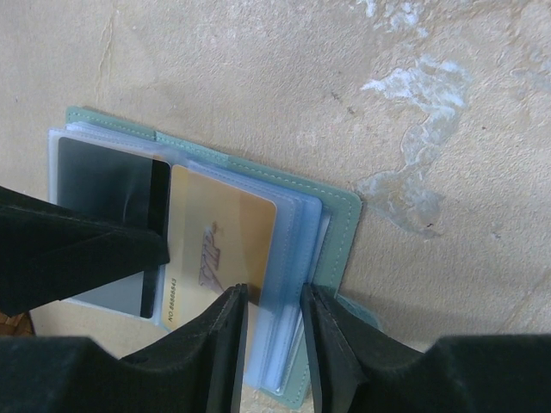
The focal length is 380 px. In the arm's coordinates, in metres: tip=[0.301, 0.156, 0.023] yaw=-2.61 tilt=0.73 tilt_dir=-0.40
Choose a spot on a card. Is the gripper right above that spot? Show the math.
Card: at (222, 217)
Where the gripper would land: (289, 291)
Error right in the picture ≈ -0.029 m
Error up in the picture ≈ 0.031 m
Picture right, in the arm's axes = (cos(yaw), sin(yaw)) = (cos(-2.61), sin(-2.61)) = (-0.862, -0.507)
Picture up, in the arm's axes = (-sin(yaw), cos(yaw)) = (0.507, -0.862)
Move = error right * picture right + error up * picture up = -0.029 * (-0.862, -0.507) + 0.031 * (0.507, -0.862) = (0.041, -0.012) m
Goal = tip + move = (0.301, 0.156) + (0.041, -0.012) = (0.342, 0.144) m
Length of the move = sqrt(0.041^2 + (-0.012)^2) = 0.043 m
Lined up (within 0.02 m)? 0.043 >= 0.02, so no
